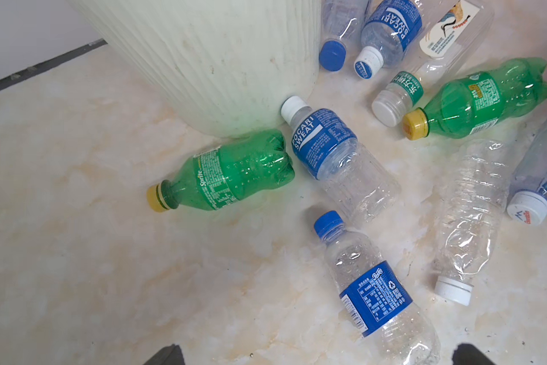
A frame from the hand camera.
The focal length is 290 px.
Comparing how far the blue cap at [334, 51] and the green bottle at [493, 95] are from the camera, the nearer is the green bottle.
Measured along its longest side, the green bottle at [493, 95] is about 0.155 meters.
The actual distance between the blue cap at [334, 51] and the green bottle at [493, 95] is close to 0.188 meters.
